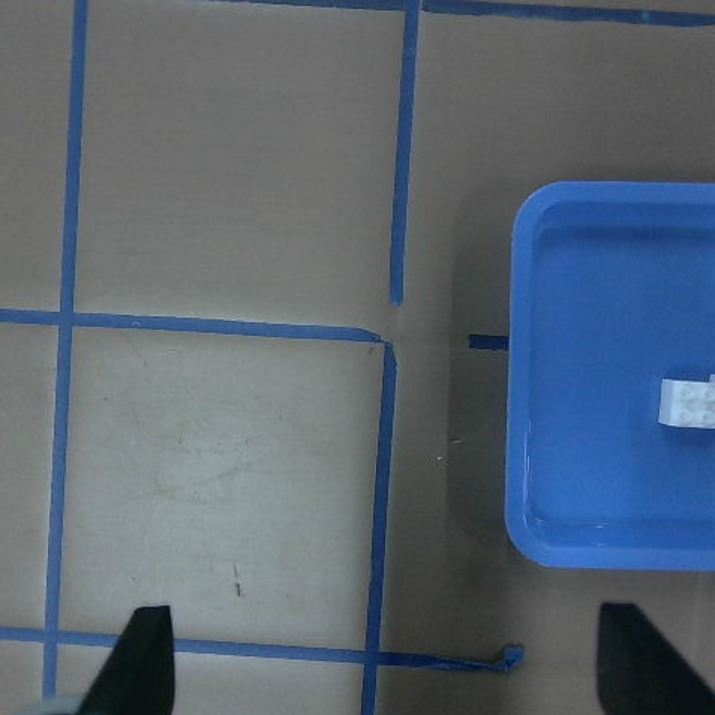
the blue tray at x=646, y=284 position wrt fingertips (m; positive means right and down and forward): [0.211, -0.075, 0.357]
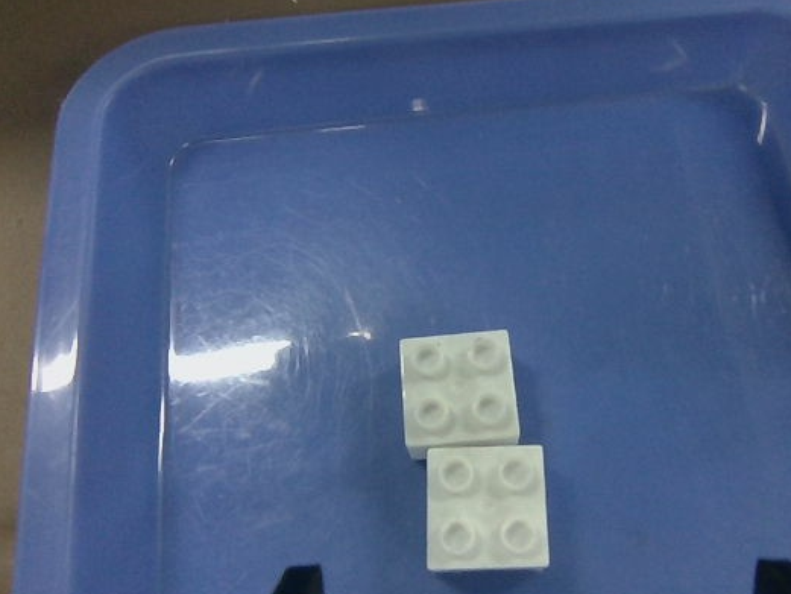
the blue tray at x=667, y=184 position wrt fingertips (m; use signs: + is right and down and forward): [0.053, -0.097, 0.101]
